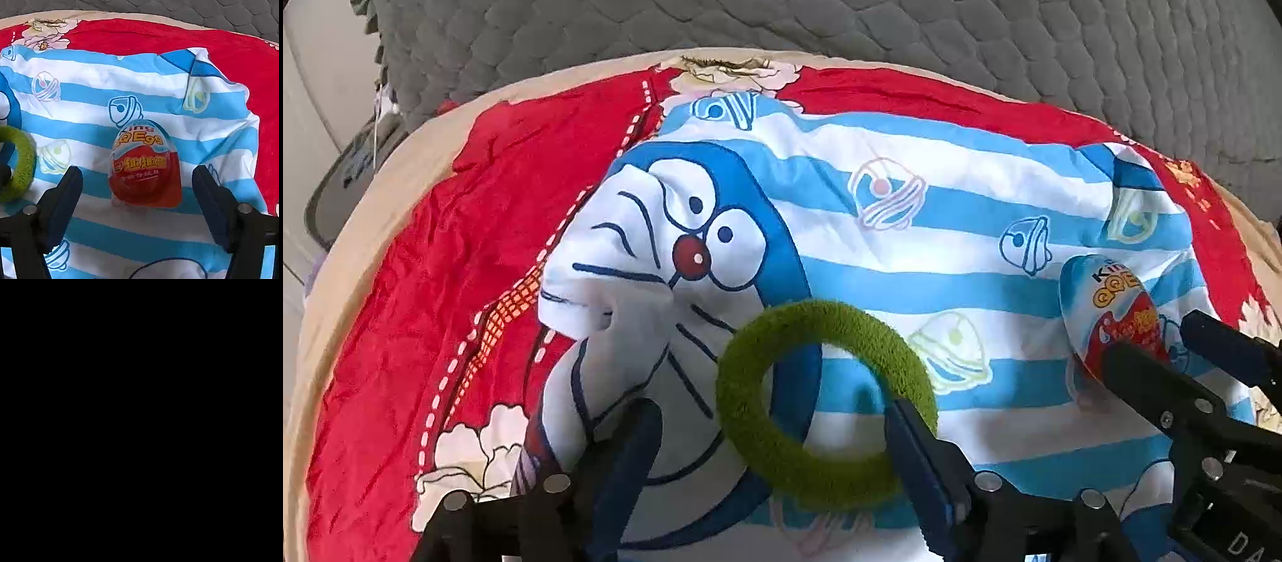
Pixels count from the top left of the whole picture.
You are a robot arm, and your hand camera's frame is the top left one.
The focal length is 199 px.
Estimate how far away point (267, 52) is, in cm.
24.4
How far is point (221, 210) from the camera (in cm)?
7.4
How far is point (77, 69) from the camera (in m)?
0.181
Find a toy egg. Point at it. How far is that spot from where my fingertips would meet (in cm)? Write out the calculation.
Where the fingertips would meet: pixel (140, 172), depth ≈ 12.9 cm
Toy egg: pixel (145, 166), depth ≈ 12.3 cm
Forward = object depth - fingertip depth = 12.3 - 12.9 = -0.6 cm
Right of the fingertips ≈ 0.3 cm
Down from the fingertips ≈ -0.5 cm
Distance = √(forward² + right² + down²) = √((-0.6)² + 0.3² + (-0.5)²) = 0.8 cm
